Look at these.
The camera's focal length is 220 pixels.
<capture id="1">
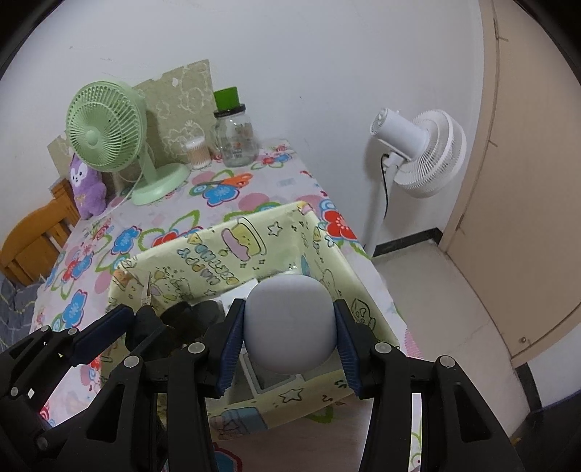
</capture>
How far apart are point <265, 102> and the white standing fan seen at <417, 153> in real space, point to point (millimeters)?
435 mm
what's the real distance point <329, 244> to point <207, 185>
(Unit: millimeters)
375 mm
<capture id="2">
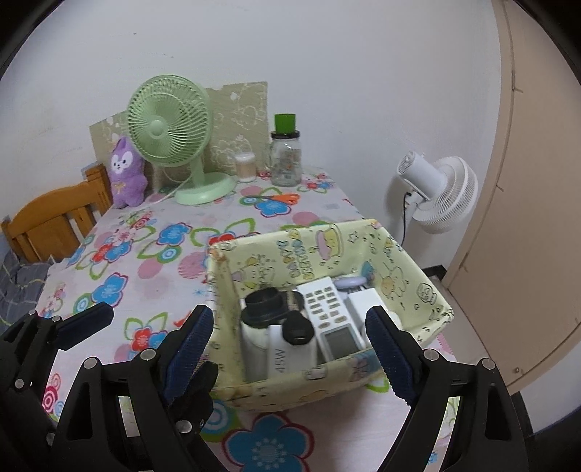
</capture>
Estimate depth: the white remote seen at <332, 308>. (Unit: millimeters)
240 mm
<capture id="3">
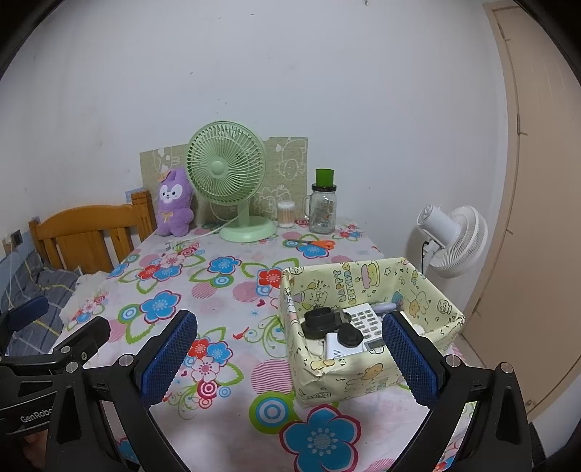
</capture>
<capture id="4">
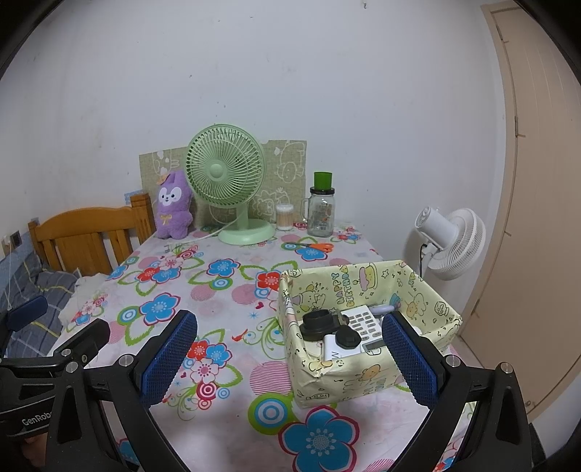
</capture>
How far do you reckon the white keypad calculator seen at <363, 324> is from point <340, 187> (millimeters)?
553 mm
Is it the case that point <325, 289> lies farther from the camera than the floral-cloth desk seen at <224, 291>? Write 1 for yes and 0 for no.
0
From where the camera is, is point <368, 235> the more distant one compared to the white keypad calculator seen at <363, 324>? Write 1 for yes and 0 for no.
1
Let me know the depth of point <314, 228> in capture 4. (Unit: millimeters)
653 mm
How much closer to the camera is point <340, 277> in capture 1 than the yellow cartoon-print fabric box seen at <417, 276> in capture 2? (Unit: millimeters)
40 mm
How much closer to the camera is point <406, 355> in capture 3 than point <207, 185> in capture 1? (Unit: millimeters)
366 mm
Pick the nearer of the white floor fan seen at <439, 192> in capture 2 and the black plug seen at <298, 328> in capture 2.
the black plug
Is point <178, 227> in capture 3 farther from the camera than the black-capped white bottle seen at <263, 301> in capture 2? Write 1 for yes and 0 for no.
1
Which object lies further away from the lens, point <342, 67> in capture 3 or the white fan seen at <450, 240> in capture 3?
the white fan seen at <450, 240> in capture 3
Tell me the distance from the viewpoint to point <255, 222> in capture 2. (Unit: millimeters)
436 mm
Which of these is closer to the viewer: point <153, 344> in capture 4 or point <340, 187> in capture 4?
point <153, 344> in capture 4
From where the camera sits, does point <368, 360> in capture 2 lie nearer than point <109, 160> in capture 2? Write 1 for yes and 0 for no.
1
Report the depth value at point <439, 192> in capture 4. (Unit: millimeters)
765 mm
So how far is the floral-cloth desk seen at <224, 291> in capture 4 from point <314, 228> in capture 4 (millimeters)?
340 mm
